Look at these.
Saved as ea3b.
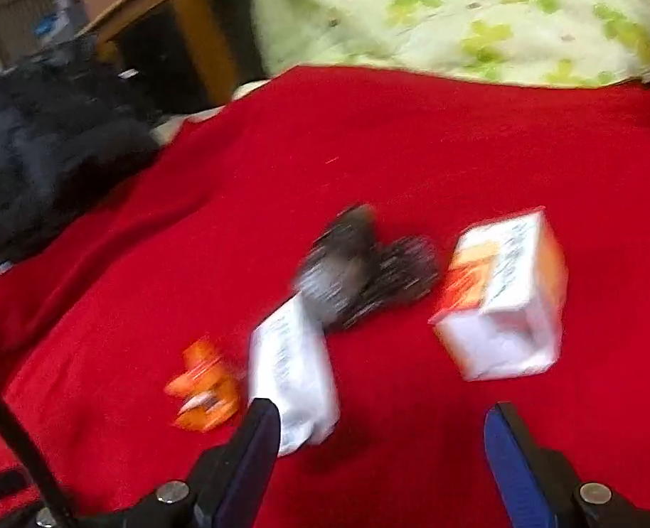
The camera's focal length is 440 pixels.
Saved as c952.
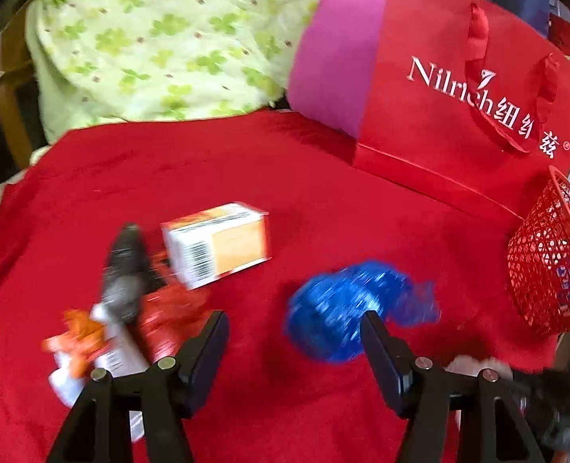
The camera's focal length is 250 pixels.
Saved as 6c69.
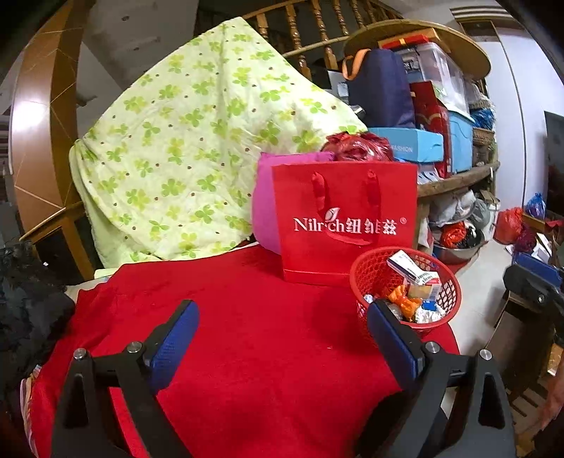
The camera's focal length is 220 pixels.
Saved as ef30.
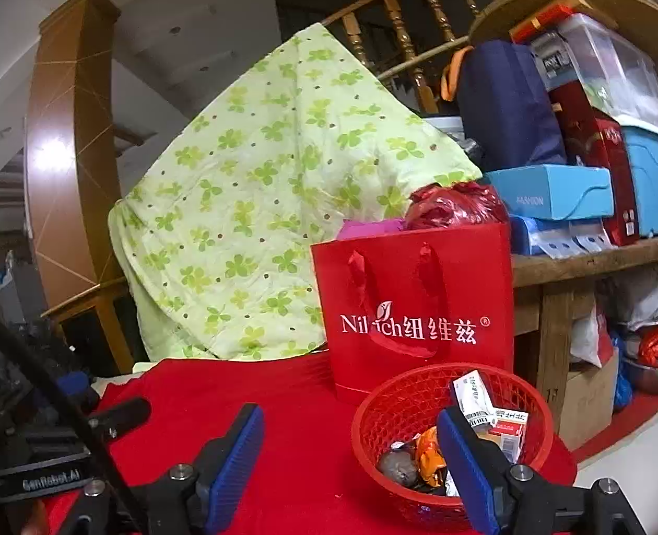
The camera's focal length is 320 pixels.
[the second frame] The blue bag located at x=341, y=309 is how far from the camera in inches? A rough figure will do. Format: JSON {"result_in": 6}
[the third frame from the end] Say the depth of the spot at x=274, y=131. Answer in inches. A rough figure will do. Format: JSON {"result_in": 19}
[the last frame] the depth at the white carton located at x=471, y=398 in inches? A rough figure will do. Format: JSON {"result_in": 13}
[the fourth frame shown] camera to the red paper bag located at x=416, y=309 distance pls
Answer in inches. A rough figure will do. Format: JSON {"result_in": 19}
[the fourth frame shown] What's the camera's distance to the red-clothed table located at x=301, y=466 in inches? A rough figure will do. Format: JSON {"result_in": 18}
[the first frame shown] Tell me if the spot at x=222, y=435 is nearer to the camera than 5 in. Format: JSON {"result": false}
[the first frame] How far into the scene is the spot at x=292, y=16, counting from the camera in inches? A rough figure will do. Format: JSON {"result_in": 37}
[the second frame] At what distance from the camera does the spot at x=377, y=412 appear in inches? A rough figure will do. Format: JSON {"result_in": 5}
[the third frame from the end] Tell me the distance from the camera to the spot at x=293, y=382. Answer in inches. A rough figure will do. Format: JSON {"result_in": 6}
